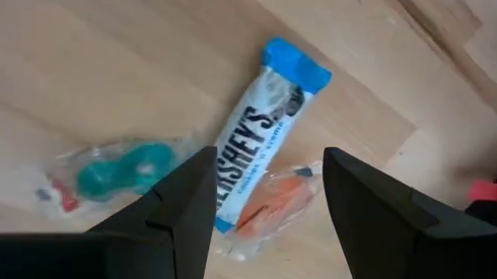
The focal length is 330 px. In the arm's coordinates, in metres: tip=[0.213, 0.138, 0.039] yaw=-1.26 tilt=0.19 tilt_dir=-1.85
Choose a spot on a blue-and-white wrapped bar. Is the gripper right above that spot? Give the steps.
Blue-and-white wrapped bar: pixel (255, 148)
Where the gripper would land: (258, 117)
Error right in the image ≈ -0.001 m
Error up in the image ≈ -0.014 m
Image right, in the arm's axes = (cos(yaw), sin(yaw)) = (cos(-1.26), sin(-1.26)) = (0.306, -0.952)
Image up, in the arm's axes = (-sin(yaw), cos(yaw)) = (0.952, 0.306)
Move = error right × image right + error up × image up = -0.001 × (0.306, -0.952) + (-0.014) × (0.952, 0.306) = (-0.014, -0.003) m
New position = tip + move = (0.213, 0.138) + (-0.014, -0.003) = (0.199, 0.135) m
Length of the move = √((-0.014)² + (-0.003)²) = 0.014 m
Lined up (within 0.02 m)? 0.014 < 0.02, so yes
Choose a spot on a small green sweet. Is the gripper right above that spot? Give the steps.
Small green sweet: pixel (118, 172)
Where the gripper would land: (258, 117)
Error right in the image ≈ -0.063 m
Error up in the image ≈ -0.025 m
Image right, in the arm's axes = (cos(yaw), sin(yaw)) = (cos(-1.26), sin(-1.26)) = (0.306, -0.952)
Image up, in the arm's axes = (-sin(yaw), cos(yaw)) = (0.952, 0.306)
Move = error right × image right + error up × image up = -0.063 × (0.306, -0.952) + (-0.025) × (0.952, 0.306) = (-0.043, 0.052) m
New position = tip + move = (0.213, 0.138) + (-0.043, 0.052) = (0.170, 0.190) m
Length of the move = √((-0.043)² + 0.052²) = 0.067 m
Lined up (within 0.02 m)? 0.067 ≥ 0.02, so no
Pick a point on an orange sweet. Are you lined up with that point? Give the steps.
Orange sweet: pixel (274, 205)
Where the gripper would land: (258, 117)
Error right in the image ≈ 0.012 m
Error up in the image ≈ -0.061 m
Image right, in the arm's axes = (cos(yaw), sin(yaw)) = (cos(-1.26), sin(-1.26)) = (0.306, -0.952)
Image up, in the arm's axes = (-sin(yaw), cos(yaw)) = (0.952, 0.306)
Move = error right × image right + error up × image up = 0.012 × (0.306, -0.952) + (-0.061) × (0.952, 0.306) = (-0.054, -0.030) m
New position = tip + move = (0.213, 0.138) + (-0.054, -0.030) = (0.159, 0.108) m
Length of the move = √((-0.054)² + (-0.030)²) = 0.062 m
Lined up (within 0.02 m)? 0.062 ≥ 0.02, so no
